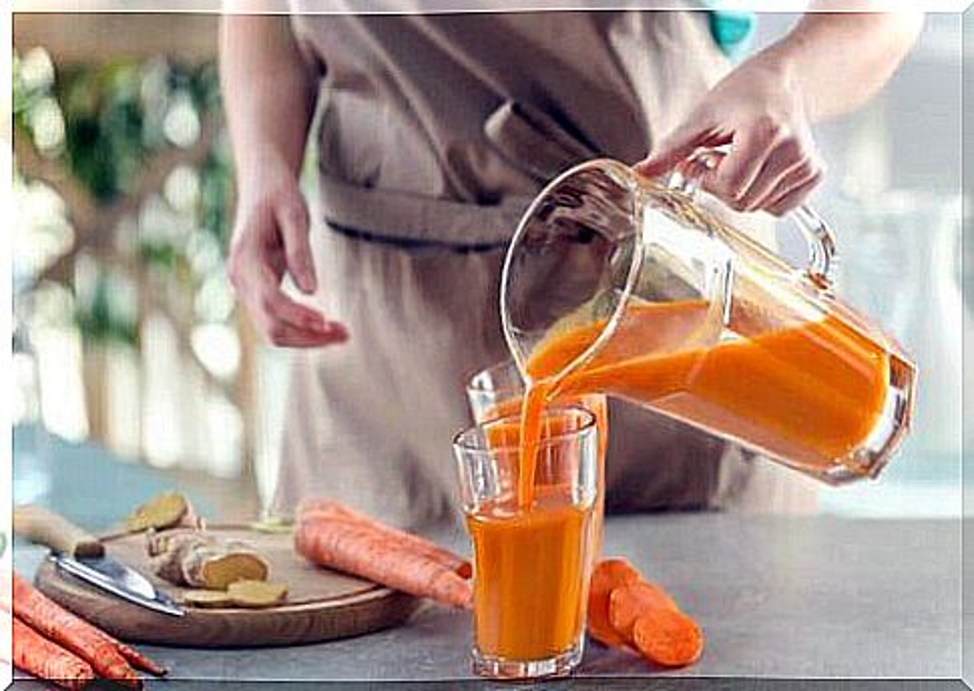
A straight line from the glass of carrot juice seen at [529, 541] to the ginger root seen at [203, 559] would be 0.3 m long.
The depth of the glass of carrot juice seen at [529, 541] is 1.9 m.
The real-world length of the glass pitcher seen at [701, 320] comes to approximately 0.3 m.
